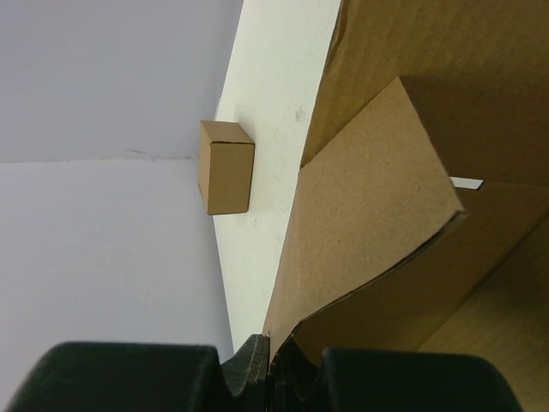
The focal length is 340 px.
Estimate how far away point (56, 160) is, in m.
0.778
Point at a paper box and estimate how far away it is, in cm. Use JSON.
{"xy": [226, 159], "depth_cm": 44.8}
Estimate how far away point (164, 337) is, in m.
0.686
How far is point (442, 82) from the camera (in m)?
0.096
